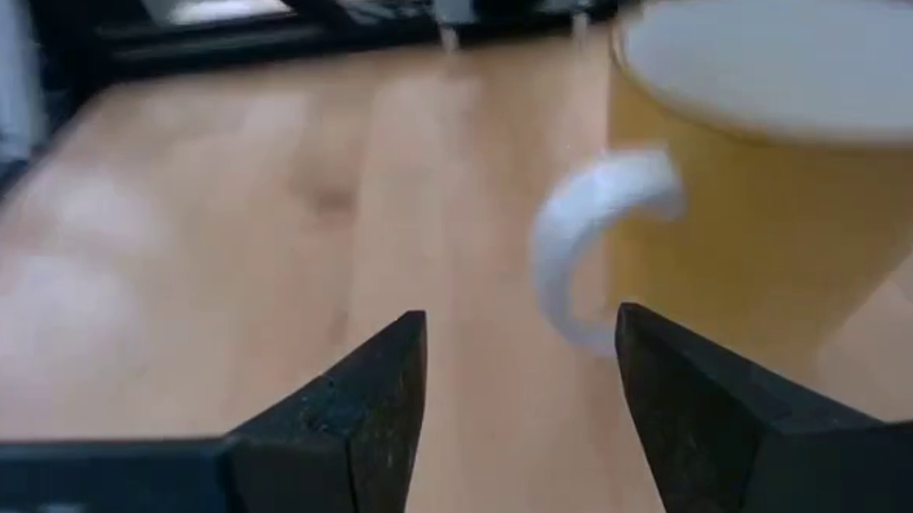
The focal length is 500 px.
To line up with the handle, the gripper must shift right.
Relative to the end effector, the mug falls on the right.
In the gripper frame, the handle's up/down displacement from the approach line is three centimetres up.
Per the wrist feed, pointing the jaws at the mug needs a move up.
